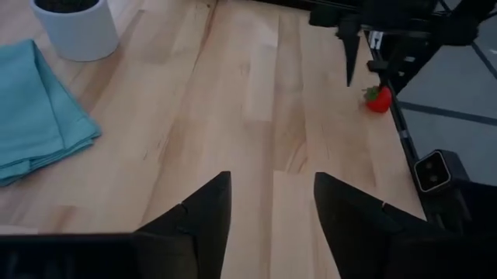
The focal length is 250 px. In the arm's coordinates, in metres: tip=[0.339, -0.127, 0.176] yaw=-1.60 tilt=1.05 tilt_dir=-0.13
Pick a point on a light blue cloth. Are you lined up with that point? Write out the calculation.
Light blue cloth: pixel (49, 130)
Going straight down, the gripper lands at: (228, 276)
Offset right in the image ≈ -0.227 m
Offset up in the image ≈ 0.146 m
Image right, in the arm's axes = (cos(yaw), sin(yaw)) = (cos(-1.60), sin(-1.60)) = (-0.029, -1.000)
Image up, in the arm's axes = (-sin(yaw), cos(yaw)) = (1.000, -0.029)
Move = offset right × image right + offset up × image up = -0.227 × (-0.029, -1.000) + 0.146 × (1.000, -0.029) = (0.153, 0.223) m
New position = tip + move = (0.339, -0.127) + (0.153, 0.223) = (0.492, 0.096) m
Length of the move = √(0.153² + 0.223²) = 0.270 m
Lined up (within 0.02 m)? 0.270 ≥ 0.02, so no
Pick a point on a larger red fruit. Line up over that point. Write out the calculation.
Larger red fruit: pixel (377, 96)
Going straight down, the gripper lands at: (228, 276)
Offset right in the image ≈ 0.225 m
Offset up in the image ≈ 0.266 m
Image right, in the arm's axes = (cos(yaw), sin(yaw)) = (cos(-1.60), sin(-1.60)) = (-0.029, -1.000)
Image up, in the arm's axes = (-sin(yaw), cos(yaw)) = (1.000, -0.029)
Move = offset right × image right + offset up × image up = 0.225 × (-0.029, -1.000) + 0.266 × (1.000, -0.029) = (0.259, -0.233) m
New position = tip + move = (0.339, -0.127) + (0.259, -0.233) = (0.598, -0.360) m
Length of the move = √(0.259² + (-0.233)²) = 0.348 m
Lined up already (within 0.02 m)? 0.348 ≥ 0.02, so no
